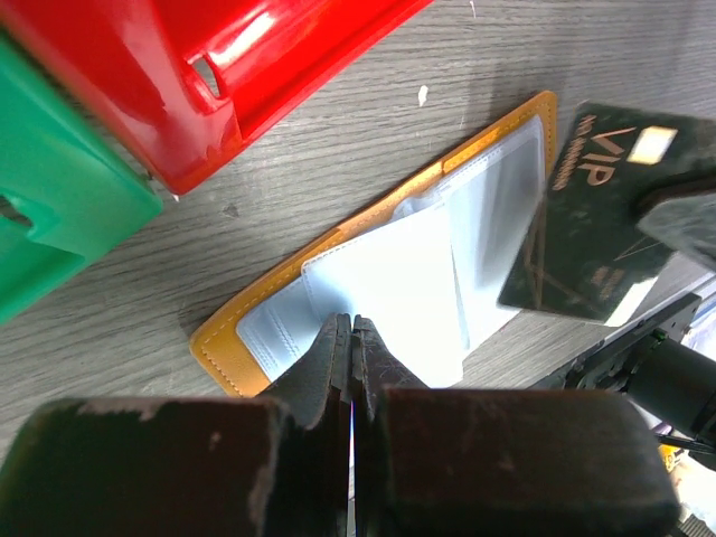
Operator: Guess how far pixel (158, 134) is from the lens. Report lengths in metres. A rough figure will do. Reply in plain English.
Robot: The camera's distance to pixel (158, 134) comes out to 0.05 m.
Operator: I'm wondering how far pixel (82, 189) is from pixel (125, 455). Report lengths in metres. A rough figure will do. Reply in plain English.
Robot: As the crow flies, pixel (125, 455) to pixel (82, 189) is 0.04 m.
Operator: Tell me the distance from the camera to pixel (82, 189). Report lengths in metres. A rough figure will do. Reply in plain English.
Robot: Seen from the camera, pixel (82, 189) lies at a depth of 0.05 m.
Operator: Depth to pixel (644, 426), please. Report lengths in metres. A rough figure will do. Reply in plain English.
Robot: The camera is separated from pixel (644, 426) by 0.03 m.
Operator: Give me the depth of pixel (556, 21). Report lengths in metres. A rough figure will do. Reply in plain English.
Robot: Pixel (556, 21) lies at roughly 0.16 m from the camera.
